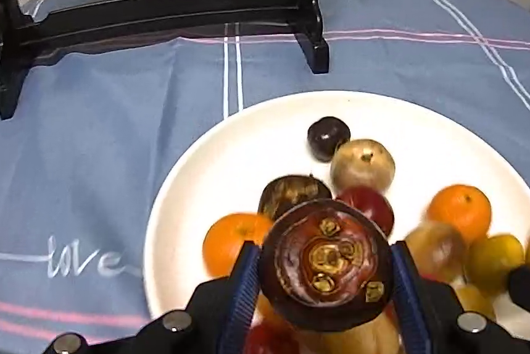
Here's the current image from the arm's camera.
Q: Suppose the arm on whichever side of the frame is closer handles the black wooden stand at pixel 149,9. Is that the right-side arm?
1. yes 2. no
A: 2
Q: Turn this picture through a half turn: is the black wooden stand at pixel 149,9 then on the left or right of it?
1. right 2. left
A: 1
